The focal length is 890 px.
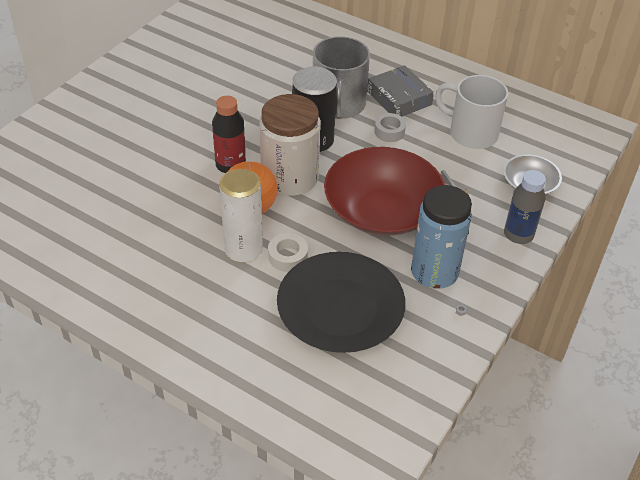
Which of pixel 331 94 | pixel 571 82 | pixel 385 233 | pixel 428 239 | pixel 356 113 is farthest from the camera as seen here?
pixel 571 82

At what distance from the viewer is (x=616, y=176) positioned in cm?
170.5

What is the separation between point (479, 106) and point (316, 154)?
263mm

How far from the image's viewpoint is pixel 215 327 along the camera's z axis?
1.15 meters

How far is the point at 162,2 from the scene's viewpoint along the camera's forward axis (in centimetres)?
241.5

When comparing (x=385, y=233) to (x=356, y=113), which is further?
(x=356, y=113)

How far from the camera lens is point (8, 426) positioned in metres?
1.98

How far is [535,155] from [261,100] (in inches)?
17.76

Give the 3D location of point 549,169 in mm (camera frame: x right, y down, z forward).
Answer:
(350, -107, 1355)

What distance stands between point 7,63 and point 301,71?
186.3cm

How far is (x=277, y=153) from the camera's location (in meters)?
1.25

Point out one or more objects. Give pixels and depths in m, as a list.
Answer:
- mug (346, 79): 1.385 m
- bottle (526, 208): 1.213 m

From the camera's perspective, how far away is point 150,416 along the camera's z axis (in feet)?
6.58

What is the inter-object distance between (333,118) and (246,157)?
0.15m

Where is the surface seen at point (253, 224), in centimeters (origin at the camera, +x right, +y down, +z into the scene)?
(-8.8, -2.0, 117.6)

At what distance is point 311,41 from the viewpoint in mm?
1584

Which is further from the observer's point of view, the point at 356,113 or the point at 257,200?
the point at 356,113

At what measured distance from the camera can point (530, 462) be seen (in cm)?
195.3
